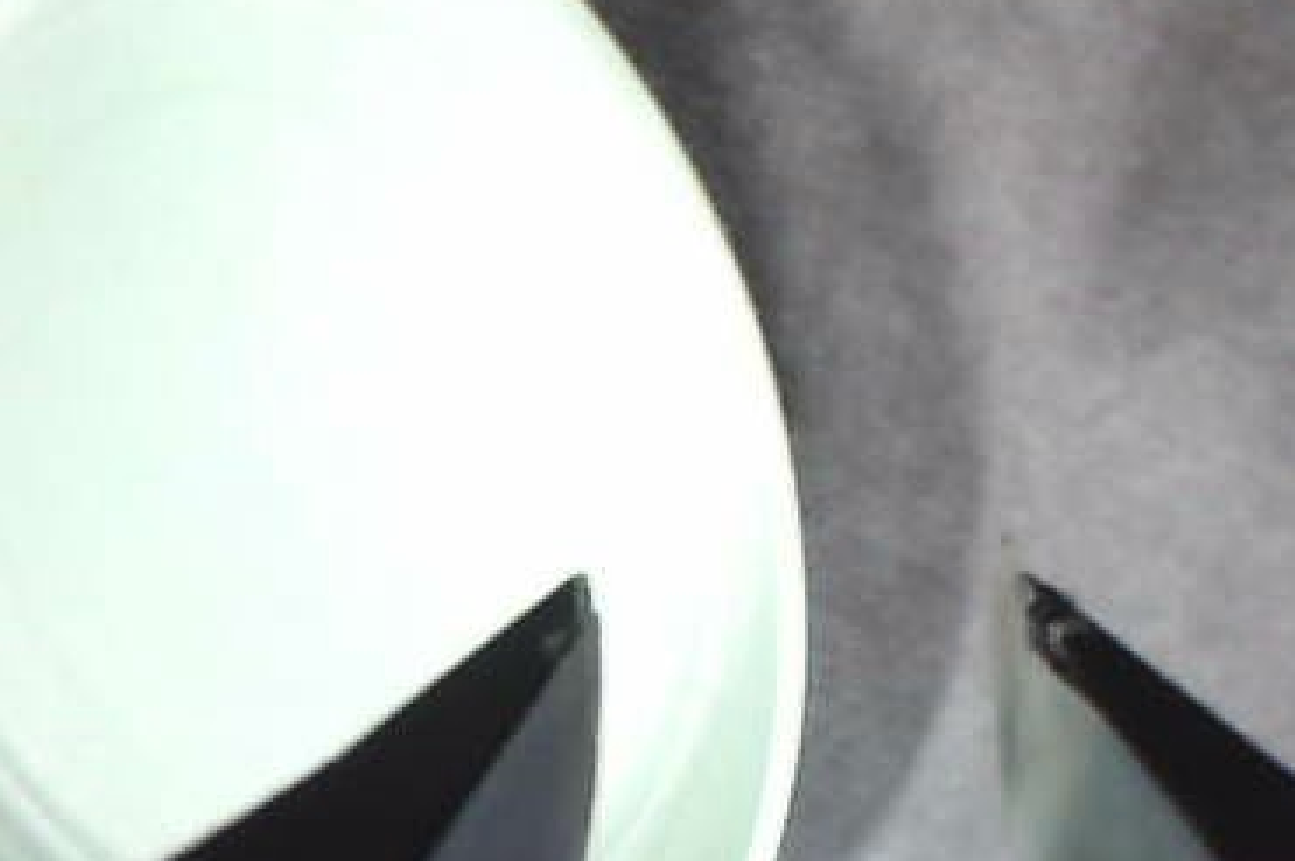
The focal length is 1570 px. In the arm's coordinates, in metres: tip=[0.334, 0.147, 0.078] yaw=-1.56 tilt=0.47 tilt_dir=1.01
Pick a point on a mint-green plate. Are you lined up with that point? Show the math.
Mint-green plate: pixel (204, 281)
Spot straight below the gripper: (1040, 496)
Error right in the picture ≈ -0.112 m
Error up in the picture ≈ 0.021 m
Picture right, in the arm's axes = (cos(yaw), sin(yaw)) = (cos(-1.56), sin(-1.56)) = (0.011, -1.000)
Picture up, in the arm's axes = (-sin(yaw), cos(yaw)) = (1.000, 0.011)
Move = error right × picture right + error up × picture up = -0.112 × (0.011, -1.000) + 0.021 × (1.000, 0.011) = (0.020, 0.112) m
Target = tip + move = (0.334, 0.147) + (0.020, 0.112) = (0.354, 0.259) m
Length of the move = √(0.020² + 0.112²) = 0.114 m
Lined up (within 0.02 m)? 0.114 ≥ 0.02, so no
